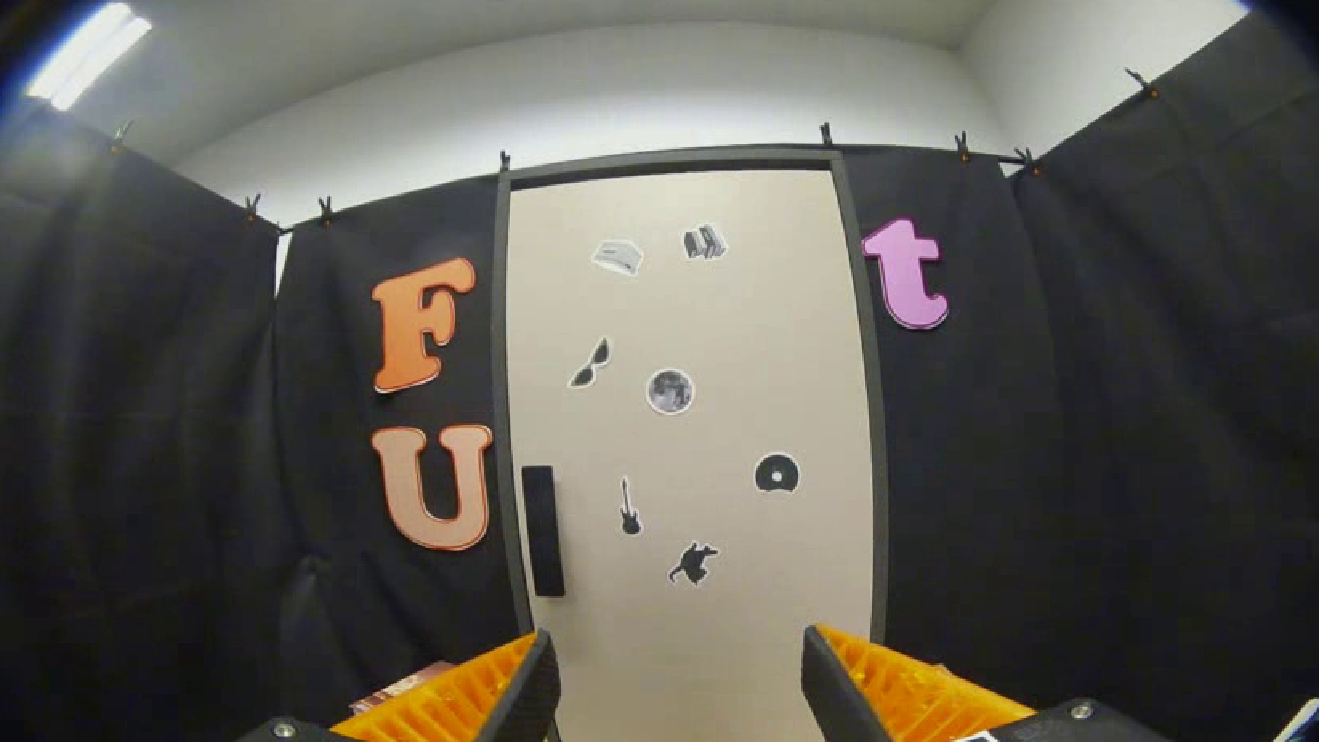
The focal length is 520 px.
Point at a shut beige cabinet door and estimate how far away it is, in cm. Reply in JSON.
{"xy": [697, 463], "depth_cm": 48.8}
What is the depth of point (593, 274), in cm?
49.2
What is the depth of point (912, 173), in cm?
107.3
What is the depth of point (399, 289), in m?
1.00
